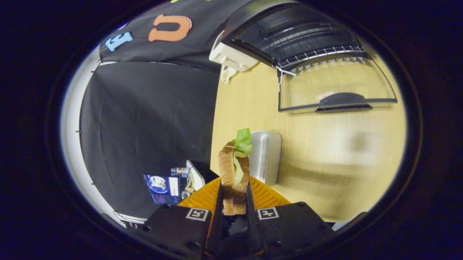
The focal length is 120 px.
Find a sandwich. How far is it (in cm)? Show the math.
Position in the image: (233, 160)
Edge pixels: (220, 171), (249, 171)
Size in the image = 249 − 220 = 29 px
True size ≈ 3.0 cm
Distance = focal length × true size ÷ size in the image = 120 × 3.0 ÷ 29 = 12.4 cm
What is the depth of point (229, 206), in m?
0.104
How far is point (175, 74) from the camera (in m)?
0.758
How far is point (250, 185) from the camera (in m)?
0.108
